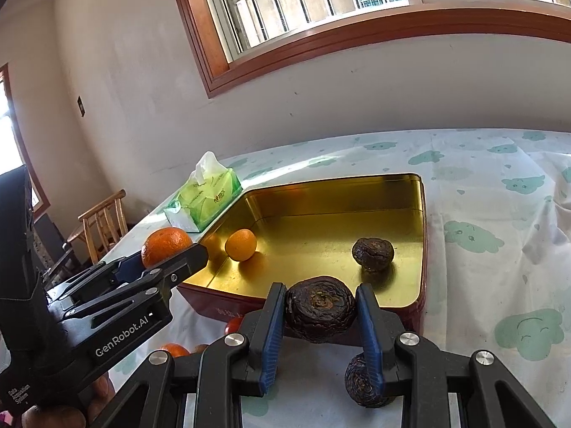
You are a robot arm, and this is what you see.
Question: Judging by the image, how wide do you think the dark wrinkled fruit at pixel [321, 309] is (centimeters)?
Answer: ~3.1 cm

Question: Ranking the small dark round fruit at pixel [358, 387] and the dark wrinkled fruit at pixel [321, 309] by distance from the camera, which comes out farther?
Answer: The small dark round fruit

